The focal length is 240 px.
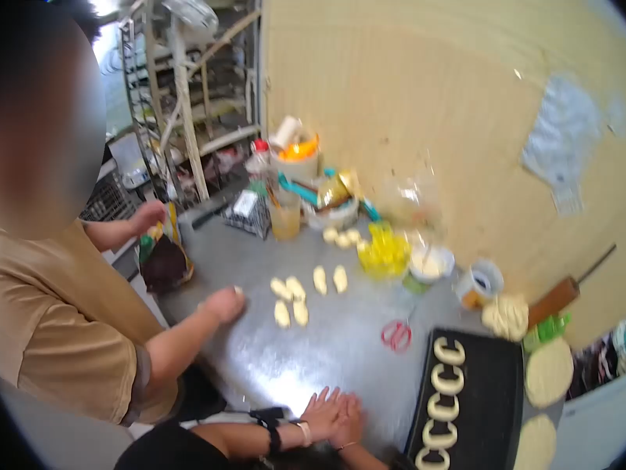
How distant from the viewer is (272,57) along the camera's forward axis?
0.80 m

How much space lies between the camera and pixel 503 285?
2.092ft

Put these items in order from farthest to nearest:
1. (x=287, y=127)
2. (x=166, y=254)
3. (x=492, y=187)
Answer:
(x=287, y=127), (x=166, y=254), (x=492, y=187)

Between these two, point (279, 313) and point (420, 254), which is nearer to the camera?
point (279, 313)

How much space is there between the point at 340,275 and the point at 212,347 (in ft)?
1.47

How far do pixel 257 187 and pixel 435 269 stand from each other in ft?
2.32

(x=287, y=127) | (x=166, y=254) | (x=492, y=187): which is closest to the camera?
(x=492, y=187)

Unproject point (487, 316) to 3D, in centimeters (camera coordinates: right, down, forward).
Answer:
(59.1, 28.0, 63.1)

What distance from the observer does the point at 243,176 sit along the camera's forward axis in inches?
43.51

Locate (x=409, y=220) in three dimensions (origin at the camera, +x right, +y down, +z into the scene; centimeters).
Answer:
(33.9, -5.0, 80.7)

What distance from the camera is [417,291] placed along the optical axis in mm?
726

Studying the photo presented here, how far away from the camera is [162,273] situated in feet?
2.36

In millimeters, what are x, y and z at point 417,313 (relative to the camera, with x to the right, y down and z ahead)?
(324, 249, 680)

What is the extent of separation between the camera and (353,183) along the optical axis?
0.86m

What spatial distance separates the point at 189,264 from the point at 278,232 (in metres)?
0.33

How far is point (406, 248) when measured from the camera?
764mm

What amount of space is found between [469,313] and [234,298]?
74.2 centimetres

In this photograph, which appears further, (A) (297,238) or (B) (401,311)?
(A) (297,238)

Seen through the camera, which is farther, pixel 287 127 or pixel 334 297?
pixel 287 127

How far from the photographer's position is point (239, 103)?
0.92m

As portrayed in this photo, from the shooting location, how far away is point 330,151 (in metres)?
0.93

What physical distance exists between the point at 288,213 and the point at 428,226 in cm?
48.5

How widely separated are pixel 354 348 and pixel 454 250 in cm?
49.5
